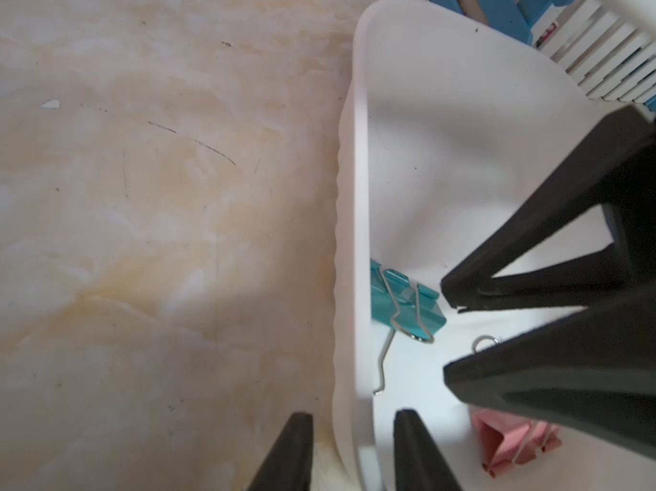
Would lining up on the teal clip near (403, 302) mean heading right? (yes/no) -> Yes
would 0.05 metres of forward travel leave the gripper short of the teal clip near (403, 302)
(yes/no) -> Yes
